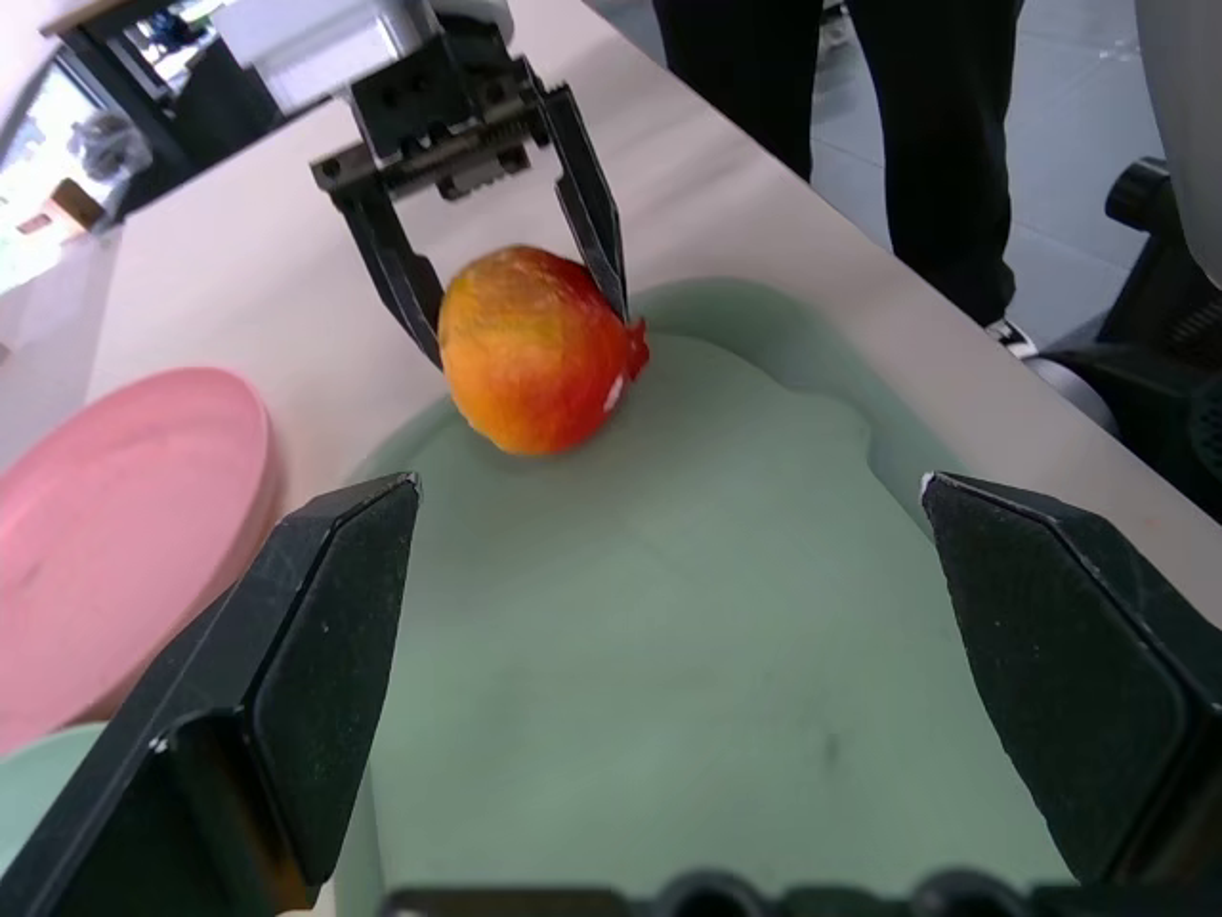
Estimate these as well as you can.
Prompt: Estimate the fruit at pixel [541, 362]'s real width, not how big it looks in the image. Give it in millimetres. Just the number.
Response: 67

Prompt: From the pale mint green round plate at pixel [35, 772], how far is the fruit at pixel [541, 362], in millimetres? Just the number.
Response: 217

